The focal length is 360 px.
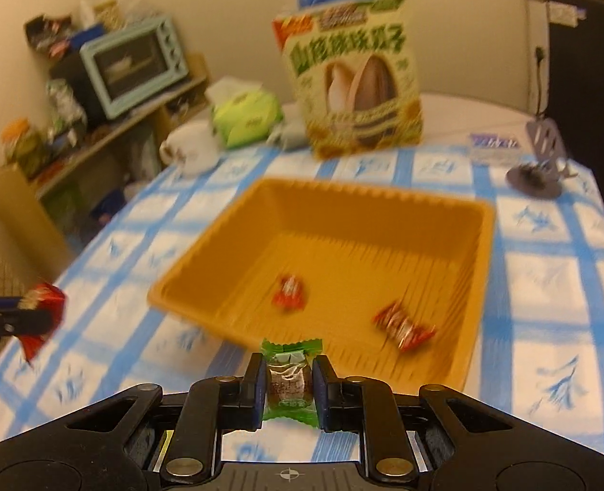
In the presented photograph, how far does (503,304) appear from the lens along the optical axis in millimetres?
298

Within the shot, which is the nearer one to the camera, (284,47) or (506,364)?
(506,364)

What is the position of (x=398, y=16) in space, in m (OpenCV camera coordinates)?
(0.140, -0.332, 0.425)

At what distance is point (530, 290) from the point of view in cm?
30.2

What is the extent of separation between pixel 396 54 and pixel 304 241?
0.314 meters

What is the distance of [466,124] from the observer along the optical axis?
0.605 m

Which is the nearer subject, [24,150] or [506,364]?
[506,364]

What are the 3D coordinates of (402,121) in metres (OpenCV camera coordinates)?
(0.160, -0.201, 0.537)

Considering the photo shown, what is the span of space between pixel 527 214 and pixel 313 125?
0.335 m

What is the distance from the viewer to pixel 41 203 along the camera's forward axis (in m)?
1.070

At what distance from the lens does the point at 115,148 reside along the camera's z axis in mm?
1365

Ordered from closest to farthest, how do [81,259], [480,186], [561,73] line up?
[480,186] → [81,259] → [561,73]

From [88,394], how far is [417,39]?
123.2cm

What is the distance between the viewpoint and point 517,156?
46.0cm

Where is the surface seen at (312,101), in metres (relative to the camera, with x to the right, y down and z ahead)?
(0.017, -0.216, 0.508)

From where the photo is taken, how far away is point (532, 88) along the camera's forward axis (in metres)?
0.857

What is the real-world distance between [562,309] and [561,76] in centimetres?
69.2

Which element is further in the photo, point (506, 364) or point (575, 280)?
point (575, 280)

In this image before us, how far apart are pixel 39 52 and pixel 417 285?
1.522 m

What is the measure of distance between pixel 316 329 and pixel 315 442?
0.109 metres

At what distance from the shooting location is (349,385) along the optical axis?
0.093m

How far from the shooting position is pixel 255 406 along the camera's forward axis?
3.39 inches

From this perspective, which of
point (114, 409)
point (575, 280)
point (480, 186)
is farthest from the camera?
point (480, 186)
